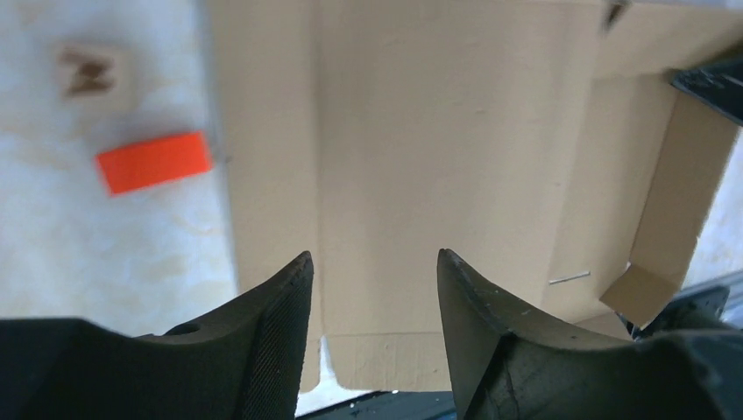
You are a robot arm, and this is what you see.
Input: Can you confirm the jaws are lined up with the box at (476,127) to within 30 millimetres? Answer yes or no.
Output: No.
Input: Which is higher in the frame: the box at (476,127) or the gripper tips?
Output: The box at (476,127).
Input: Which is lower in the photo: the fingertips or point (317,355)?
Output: Point (317,355).
